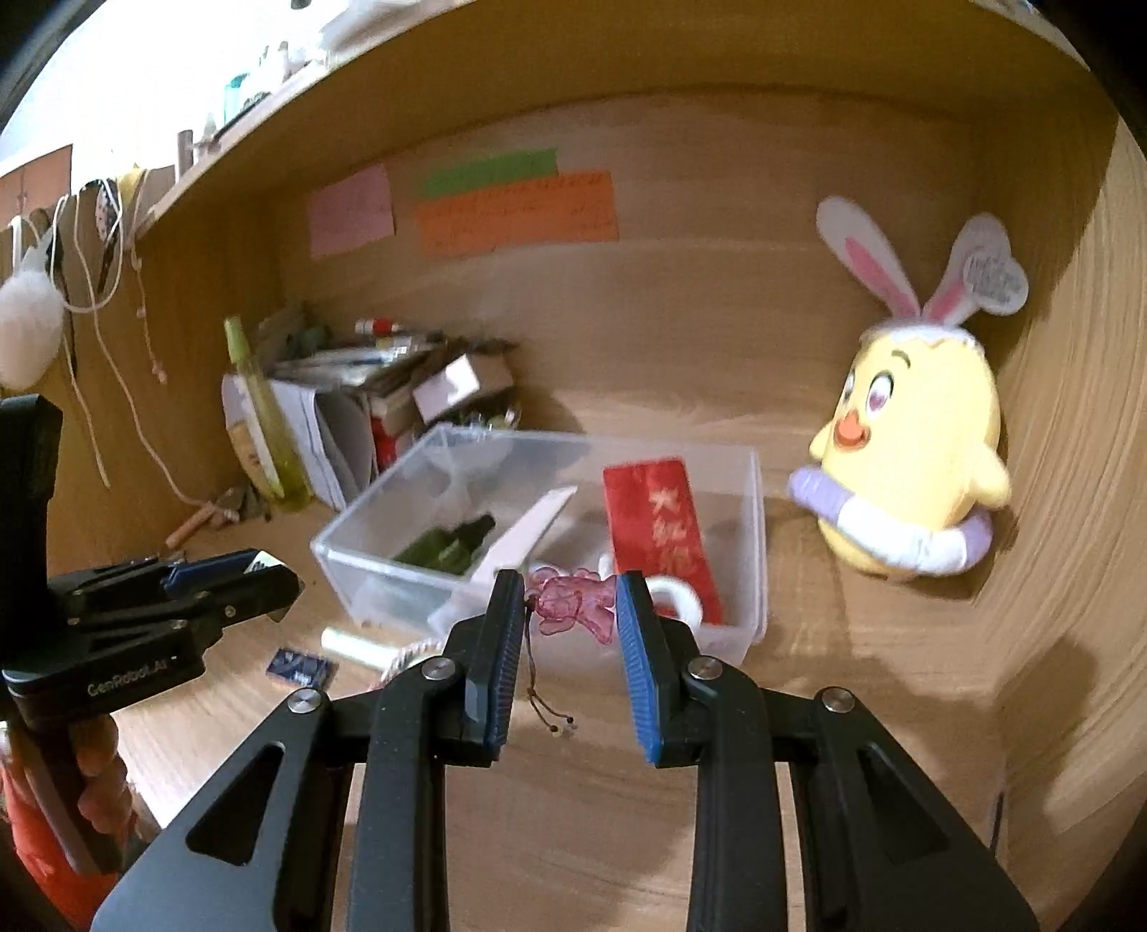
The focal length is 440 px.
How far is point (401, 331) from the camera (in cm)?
44.0
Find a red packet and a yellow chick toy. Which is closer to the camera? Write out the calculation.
Red packet: pixel (654, 529), depth ~ 26.5 cm
Yellow chick toy: pixel (902, 487), depth ~ 20.4 cm
Depths: 20.4 < 26.5
Closer to the camera: yellow chick toy
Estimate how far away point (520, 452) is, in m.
0.351
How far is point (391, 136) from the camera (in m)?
0.319
